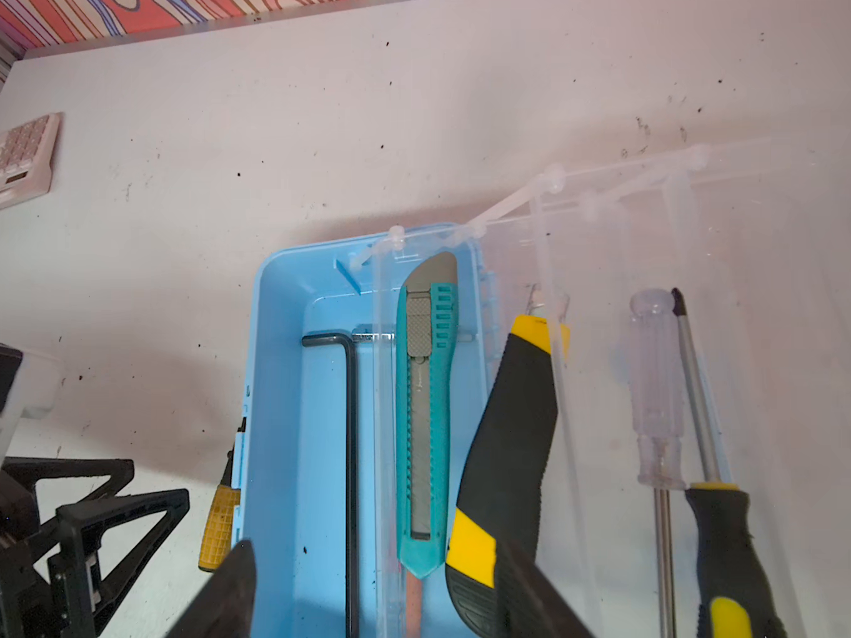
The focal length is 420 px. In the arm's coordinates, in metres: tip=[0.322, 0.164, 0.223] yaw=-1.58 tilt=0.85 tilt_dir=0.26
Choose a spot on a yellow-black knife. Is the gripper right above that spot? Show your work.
Yellow-black knife: pixel (505, 456)
Spot straight below the gripper: (437, 518)
Offset right in the image ≈ 0.035 m
Offset up in the image ≈ 0.027 m
Image right, in the arm's axes = (cos(yaw), sin(yaw)) = (cos(-1.58), sin(-1.58)) = (-0.009, -1.000)
Image up, in the arm's axes = (-sin(yaw), cos(yaw)) = (1.000, -0.009)
Move = offset right × image right + offset up × image up = 0.035 × (-0.009, -1.000) + 0.027 × (1.000, -0.009) = (0.027, -0.035) m
Target = tip + move = (0.322, 0.164) + (0.027, -0.035) = (0.349, 0.129) m
Distance to move = √(0.027² + (-0.035)²) = 0.044 m
Lined up (within 0.02 m)? 0.044 ≥ 0.02, so no
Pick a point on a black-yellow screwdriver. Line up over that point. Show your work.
Black-yellow screwdriver: pixel (732, 567)
Spot straight below the gripper: (437, 518)
Offset right in the image ≈ 0.104 m
Offset up in the image ≈ -0.010 m
Image right, in the arm's axes = (cos(yaw), sin(yaw)) = (cos(-1.58), sin(-1.58)) = (-0.009, -1.000)
Image up, in the arm's axes = (-sin(yaw), cos(yaw)) = (1.000, -0.009)
Move = offset right × image right + offset up × image up = 0.104 × (-0.009, -1.000) + (-0.010) × (1.000, -0.009) = (-0.011, -0.104) m
Target = tip + move = (0.322, 0.164) + (-0.011, -0.104) = (0.311, 0.060) m
Distance to move = √((-0.011)² + (-0.104)²) = 0.105 m
Lined up before moving (within 0.02 m)? 0.105 ≥ 0.02, so no
